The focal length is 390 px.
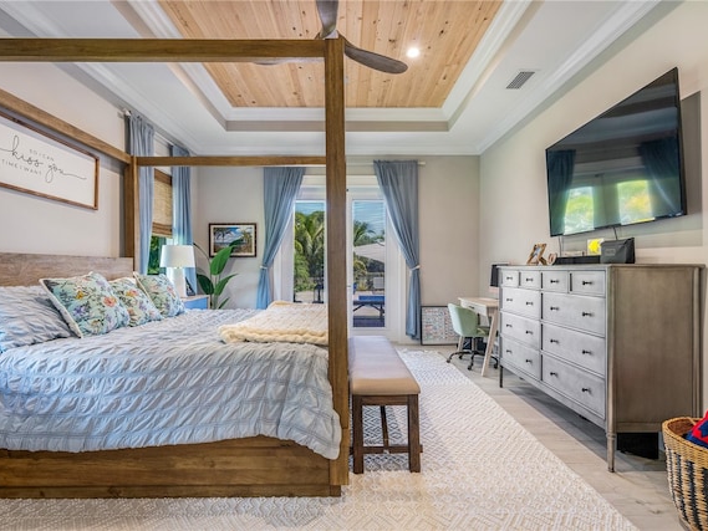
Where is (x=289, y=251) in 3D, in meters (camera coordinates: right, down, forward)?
(-0.92, -0.19, 5.56)

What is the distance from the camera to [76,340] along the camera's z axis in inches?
81.7

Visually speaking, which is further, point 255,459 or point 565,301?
point 565,301

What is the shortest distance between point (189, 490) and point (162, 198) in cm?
350

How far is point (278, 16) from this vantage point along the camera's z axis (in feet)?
9.50

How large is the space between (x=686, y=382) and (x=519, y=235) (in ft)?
7.62

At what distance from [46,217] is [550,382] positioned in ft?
11.9

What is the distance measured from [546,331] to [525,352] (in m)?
0.39

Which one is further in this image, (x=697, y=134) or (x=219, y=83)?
(x=219, y=83)

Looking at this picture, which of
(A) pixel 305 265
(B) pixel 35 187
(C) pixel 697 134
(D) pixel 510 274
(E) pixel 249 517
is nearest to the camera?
(E) pixel 249 517

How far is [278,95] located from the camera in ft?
14.1

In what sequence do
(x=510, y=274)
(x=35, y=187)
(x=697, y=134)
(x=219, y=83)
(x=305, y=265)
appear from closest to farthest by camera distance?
(x=697, y=134) < (x=35, y=187) < (x=510, y=274) < (x=219, y=83) < (x=305, y=265)

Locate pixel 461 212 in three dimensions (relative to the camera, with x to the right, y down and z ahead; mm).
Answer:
(1477, -740, 5474)

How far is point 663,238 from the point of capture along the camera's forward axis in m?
2.35

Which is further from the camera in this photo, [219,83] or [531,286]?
[219,83]

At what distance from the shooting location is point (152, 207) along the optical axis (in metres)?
3.87

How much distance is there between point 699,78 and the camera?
83.9 inches

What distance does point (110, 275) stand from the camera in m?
3.23

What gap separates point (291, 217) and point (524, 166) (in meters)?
3.01

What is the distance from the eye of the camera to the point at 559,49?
9.90ft

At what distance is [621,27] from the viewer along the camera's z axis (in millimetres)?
2640

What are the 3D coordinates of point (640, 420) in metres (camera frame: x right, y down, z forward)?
(1.53, 0.83, 2.13)

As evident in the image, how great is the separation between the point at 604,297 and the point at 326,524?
5.93ft
